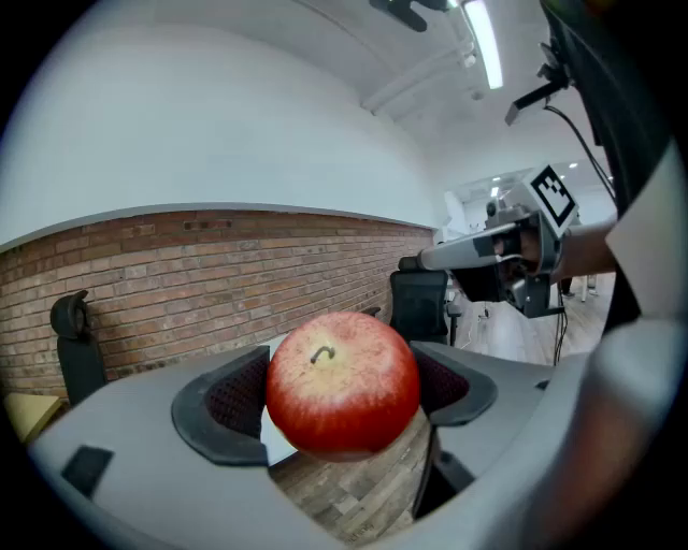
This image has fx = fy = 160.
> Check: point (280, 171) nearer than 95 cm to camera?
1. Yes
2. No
1
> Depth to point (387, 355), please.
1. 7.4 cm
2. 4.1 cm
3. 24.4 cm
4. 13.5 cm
1
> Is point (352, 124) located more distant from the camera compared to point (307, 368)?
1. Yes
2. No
1
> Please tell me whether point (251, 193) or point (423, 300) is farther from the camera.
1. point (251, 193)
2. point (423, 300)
2
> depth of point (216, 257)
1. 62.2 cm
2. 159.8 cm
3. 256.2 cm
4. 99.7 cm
1
